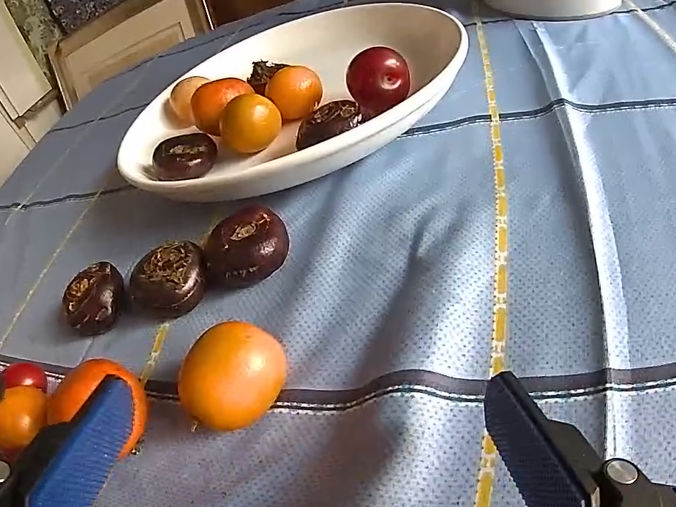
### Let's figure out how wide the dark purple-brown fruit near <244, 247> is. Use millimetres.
41 millimetres.

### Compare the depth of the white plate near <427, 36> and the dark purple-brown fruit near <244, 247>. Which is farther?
The white plate.

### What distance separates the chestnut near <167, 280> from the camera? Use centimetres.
20.6 centimetres.

